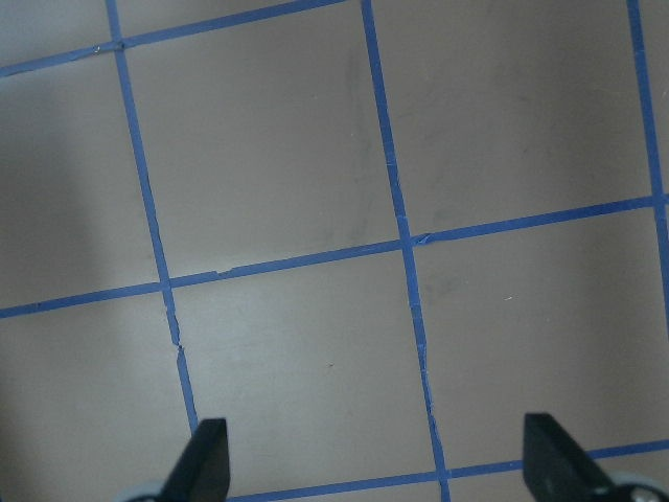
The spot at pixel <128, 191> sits 19.0 in from the camera.
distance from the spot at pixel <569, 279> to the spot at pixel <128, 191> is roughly 17.2 in
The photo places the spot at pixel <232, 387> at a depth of 19.4 in.
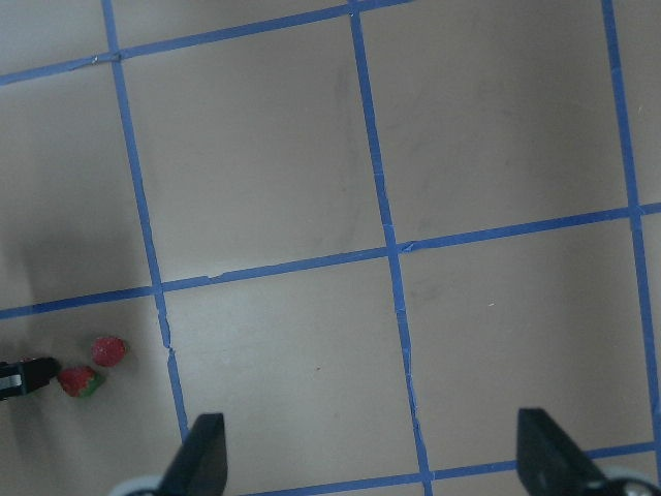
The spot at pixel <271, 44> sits 18.5 in from the camera.
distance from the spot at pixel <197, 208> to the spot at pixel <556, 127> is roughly 14.2 in
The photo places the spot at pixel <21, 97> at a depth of 19.3 in.
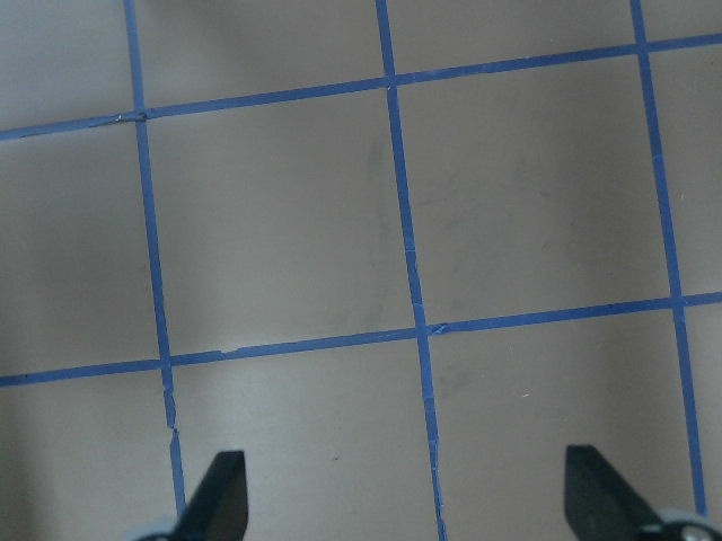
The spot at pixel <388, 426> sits 19.2 in from the camera.
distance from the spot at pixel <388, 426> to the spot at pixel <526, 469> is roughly 5.2 in
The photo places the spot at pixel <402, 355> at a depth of 19.2 in.
